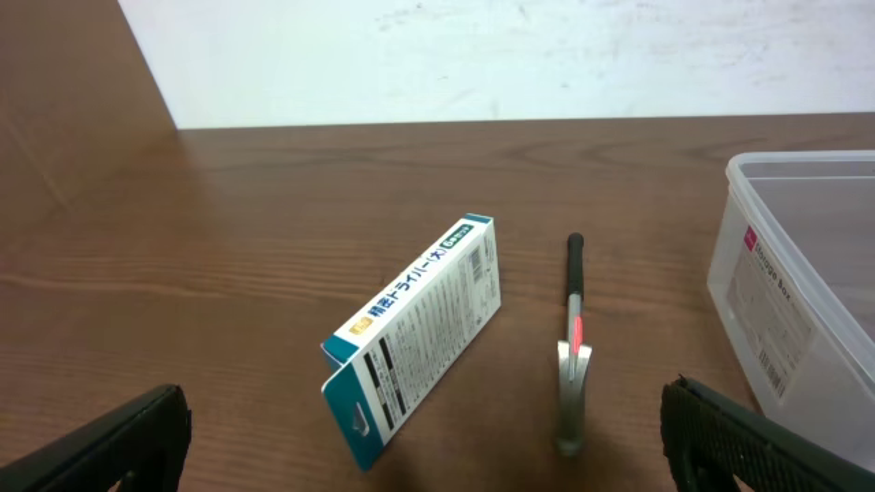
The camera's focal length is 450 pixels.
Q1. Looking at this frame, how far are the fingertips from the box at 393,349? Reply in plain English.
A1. The Euclidean distance from the gripper fingertips to the box at 393,349 is 0.138 m.

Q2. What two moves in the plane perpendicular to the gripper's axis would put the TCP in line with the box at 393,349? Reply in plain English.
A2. The sideways and vertical offset from the gripper's axis to the box at 393,349 is 0.024 m to the left and 0.077 m down.

